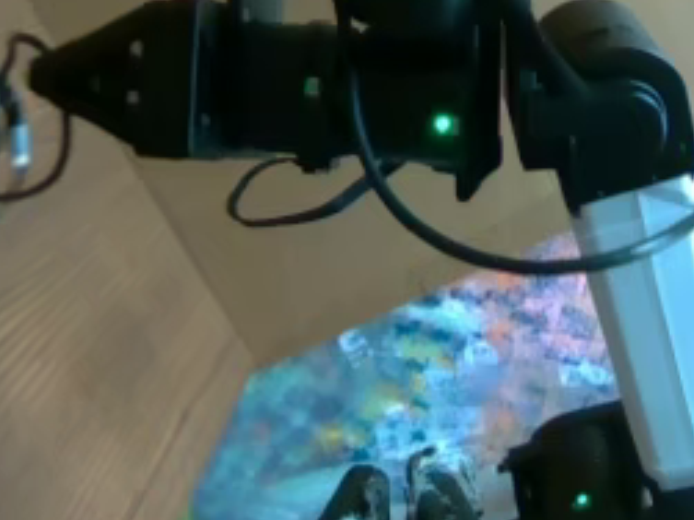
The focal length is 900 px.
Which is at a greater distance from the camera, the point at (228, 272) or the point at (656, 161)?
the point at (228, 272)
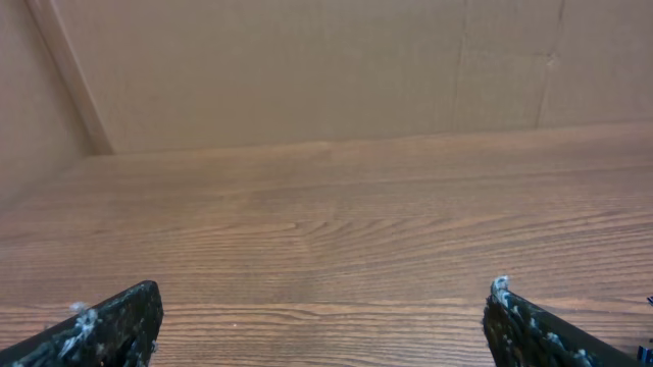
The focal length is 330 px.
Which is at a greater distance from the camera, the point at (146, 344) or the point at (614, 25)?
the point at (614, 25)
